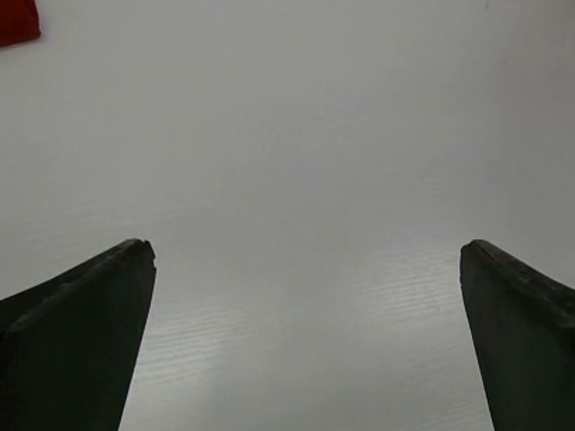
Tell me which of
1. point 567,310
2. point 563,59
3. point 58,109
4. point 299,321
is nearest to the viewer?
point 567,310

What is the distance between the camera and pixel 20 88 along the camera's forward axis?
0.37 m

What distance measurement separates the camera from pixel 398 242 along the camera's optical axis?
0.36 metres

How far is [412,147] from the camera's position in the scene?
37.5cm

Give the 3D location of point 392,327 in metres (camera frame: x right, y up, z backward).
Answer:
(0.065, -0.069, -0.341)

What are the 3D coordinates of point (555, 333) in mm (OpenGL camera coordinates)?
(44, -19, -87)

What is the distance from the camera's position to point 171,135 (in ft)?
1.21

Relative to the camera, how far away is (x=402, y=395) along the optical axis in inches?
13.03

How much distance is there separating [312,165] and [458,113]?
11.4 centimetres

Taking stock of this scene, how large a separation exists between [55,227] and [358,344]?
199mm

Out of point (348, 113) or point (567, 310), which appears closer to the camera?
point (567, 310)

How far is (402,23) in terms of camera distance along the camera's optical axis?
401 mm

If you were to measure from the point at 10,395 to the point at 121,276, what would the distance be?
46 millimetres

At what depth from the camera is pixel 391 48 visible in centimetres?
39.5

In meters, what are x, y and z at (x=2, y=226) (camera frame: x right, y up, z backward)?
(-0.173, -0.006, -0.349)

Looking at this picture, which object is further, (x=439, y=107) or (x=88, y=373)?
(x=439, y=107)

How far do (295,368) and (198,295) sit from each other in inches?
2.89

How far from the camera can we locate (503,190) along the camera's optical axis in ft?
1.21

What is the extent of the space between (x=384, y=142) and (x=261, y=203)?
0.309 feet

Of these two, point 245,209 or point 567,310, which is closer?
point 567,310

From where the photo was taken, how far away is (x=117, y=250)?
13.8 cm

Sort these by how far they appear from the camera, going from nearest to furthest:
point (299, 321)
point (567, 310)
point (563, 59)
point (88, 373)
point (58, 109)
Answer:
point (567, 310)
point (88, 373)
point (299, 321)
point (58, 109)
point (563, 59)

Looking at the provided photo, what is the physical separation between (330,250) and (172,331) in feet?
0.35
